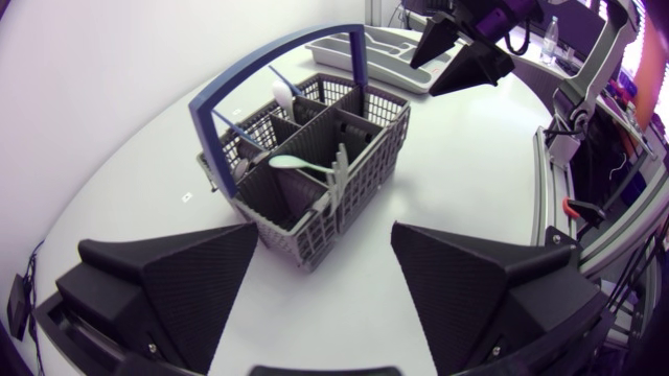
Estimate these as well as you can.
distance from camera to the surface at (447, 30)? 252 mm.
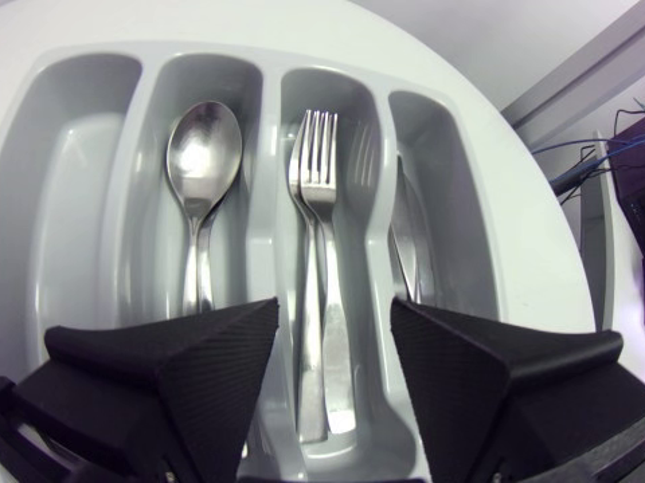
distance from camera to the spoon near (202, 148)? 150 mm.
